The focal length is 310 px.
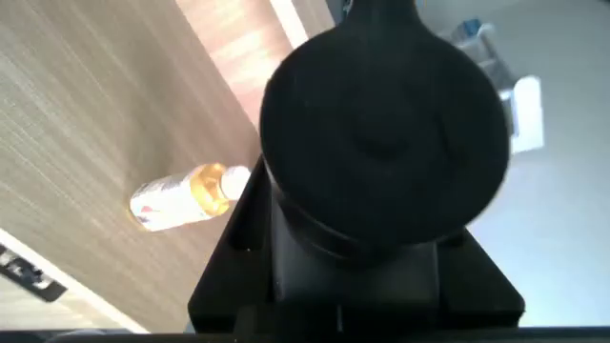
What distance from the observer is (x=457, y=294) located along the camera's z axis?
75mm

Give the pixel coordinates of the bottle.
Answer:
(186, 194)
